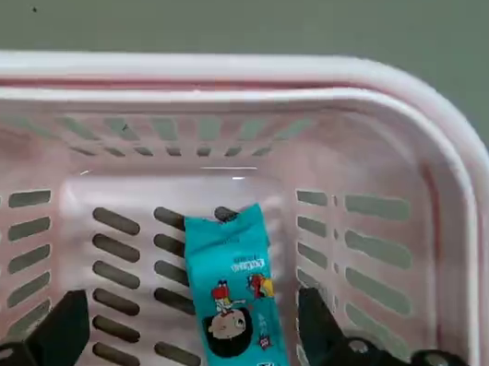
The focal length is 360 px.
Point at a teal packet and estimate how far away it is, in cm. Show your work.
Position in the image: (228, 265)
Opposite edges: (195, 308), (273, 295)
Apparent size = sqrt((273 - 195)^2 + (308 - 295)^2) = 79 px
Physical size: about 4.7 cm
Distance = focal length * physical size / apparent size = 360 * 4.7 / 79 = 21.4 cm
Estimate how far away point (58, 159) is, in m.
0.210
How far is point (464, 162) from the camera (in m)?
0.100
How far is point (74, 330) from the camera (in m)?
0.127
